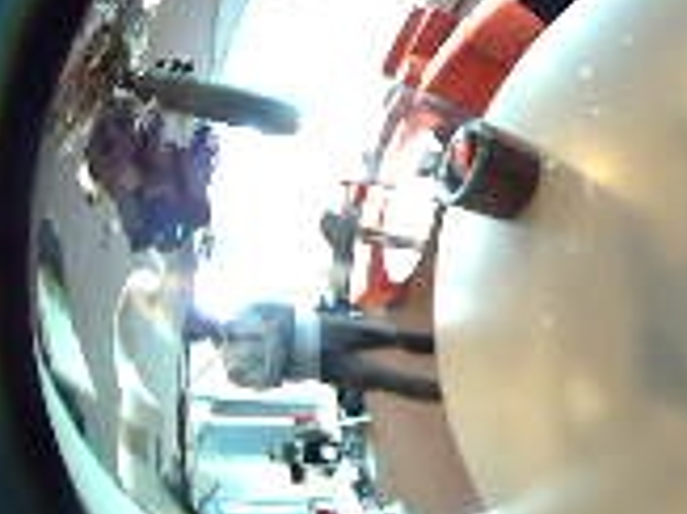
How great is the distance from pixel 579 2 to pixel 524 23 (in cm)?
85.4

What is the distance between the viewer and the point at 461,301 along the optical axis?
51.3cm

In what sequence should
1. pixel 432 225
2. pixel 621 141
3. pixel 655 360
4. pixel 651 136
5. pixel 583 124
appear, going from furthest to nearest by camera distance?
pixel 432 225
pixel 583 124
pixel 621 141
pixel 651 136
pixel 655 360

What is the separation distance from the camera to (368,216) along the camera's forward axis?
3.15 metres

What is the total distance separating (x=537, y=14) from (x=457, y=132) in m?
0.49

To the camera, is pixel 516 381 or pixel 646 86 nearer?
pixel 646 86

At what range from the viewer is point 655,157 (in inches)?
6.94

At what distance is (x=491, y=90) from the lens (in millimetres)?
1432

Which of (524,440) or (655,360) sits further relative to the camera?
(524,440)

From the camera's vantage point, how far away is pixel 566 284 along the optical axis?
0.28 m

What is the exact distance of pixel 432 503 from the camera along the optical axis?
2.50m

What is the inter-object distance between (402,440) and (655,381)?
3.49 meters

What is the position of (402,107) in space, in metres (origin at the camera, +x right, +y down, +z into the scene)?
(0.047, -0.156, 0.342)

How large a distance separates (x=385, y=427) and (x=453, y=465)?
5.727 ft

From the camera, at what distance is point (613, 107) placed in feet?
0.77

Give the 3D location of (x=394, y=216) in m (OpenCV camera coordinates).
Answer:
(0.327, -0.263, 2.263)

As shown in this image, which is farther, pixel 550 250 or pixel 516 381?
pixel 516 381

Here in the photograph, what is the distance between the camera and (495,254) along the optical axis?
42.6cm

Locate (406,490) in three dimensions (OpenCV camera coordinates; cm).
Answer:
(29.7, 242.7, 315.1)

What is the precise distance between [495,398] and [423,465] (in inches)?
110.30

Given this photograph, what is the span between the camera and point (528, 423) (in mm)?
315

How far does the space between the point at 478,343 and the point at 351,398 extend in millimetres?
4747

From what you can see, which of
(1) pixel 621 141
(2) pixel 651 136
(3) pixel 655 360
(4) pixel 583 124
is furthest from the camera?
(4) pixel 583 124
